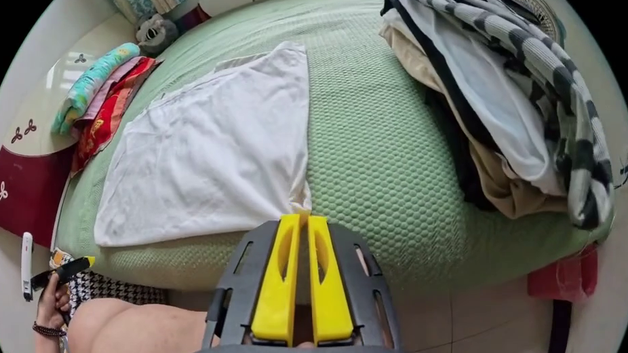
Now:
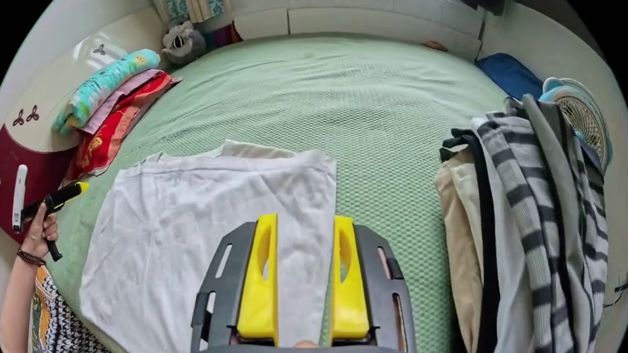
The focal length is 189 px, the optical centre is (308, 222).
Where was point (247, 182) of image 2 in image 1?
[239, 74]
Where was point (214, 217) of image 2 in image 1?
[215, 100]
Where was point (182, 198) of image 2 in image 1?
[187, 104]
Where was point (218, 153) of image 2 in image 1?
[212, 72]
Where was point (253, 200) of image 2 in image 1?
[245, 81]
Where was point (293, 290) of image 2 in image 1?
[283, 112]
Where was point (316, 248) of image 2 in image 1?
[297, 86]
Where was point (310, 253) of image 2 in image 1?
[293, 90]
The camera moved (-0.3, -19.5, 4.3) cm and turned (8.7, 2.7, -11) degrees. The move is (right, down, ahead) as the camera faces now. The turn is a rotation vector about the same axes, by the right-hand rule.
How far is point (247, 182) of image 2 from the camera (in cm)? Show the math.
In image 1: (239, 74)
Lens distortion: too large to triangulate
Estimated depth: about 27.6 cm
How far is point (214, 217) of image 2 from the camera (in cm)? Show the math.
In image 1: (215, 100)
Lens distortion: too large to triangulate
Estimated depth: about 25.2 cm
